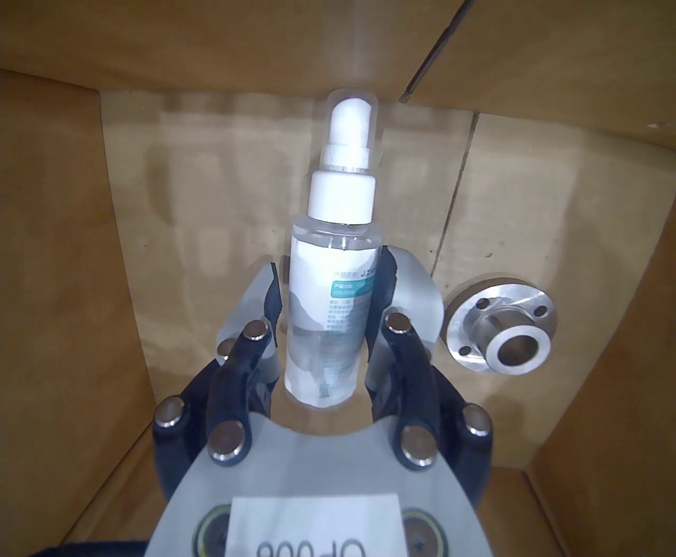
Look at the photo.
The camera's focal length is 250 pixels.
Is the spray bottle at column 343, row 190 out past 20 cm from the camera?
no
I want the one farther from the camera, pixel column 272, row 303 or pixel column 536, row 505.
pixel column 536, row 505
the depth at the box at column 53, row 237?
10.5 cm
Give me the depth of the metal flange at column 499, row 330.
11.5 cm
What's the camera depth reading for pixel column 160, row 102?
11.3 cm
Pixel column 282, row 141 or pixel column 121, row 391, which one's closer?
pixel column 282, row 141
